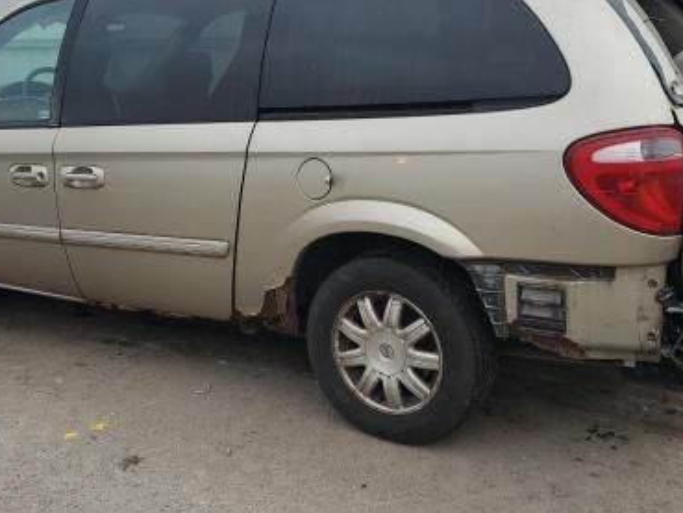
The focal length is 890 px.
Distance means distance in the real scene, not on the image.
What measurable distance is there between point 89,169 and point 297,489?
1.76 metres

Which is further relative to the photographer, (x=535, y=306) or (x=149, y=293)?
(x=149, y=293)

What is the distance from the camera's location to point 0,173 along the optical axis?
4379 millimetres

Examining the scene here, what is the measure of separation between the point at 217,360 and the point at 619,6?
8.35ft

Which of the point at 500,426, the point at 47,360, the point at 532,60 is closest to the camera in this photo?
the point at 532,60

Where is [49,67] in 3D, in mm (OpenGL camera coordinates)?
(-1426, 921, -4319)

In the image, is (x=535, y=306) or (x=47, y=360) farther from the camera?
(x=47, y=360)

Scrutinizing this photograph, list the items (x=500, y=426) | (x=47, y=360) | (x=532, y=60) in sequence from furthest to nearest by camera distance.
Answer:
1. (x=47, y=360)
2. (x=500, y=426)
3. (x=532, y=60)

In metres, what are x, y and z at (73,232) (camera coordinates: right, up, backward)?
(-1.27, 0.11, -4.20)

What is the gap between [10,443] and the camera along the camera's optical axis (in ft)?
12.1

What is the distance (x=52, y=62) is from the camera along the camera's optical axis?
431 cm

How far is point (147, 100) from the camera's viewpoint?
12.9 ft

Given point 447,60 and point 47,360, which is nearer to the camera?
point 447,60

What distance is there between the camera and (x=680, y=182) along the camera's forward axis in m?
2.89

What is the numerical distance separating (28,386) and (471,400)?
217 centimetres

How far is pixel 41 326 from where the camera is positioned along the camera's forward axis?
16.7 feet

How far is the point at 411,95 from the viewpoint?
3.26 m

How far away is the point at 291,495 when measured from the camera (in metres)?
3.24

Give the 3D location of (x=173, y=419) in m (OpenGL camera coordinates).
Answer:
(-0.73, -0.70, -3.86)

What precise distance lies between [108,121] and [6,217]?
858mm

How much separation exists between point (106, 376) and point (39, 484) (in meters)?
1.02

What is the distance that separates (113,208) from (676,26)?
251 centimetres

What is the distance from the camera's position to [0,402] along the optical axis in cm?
408
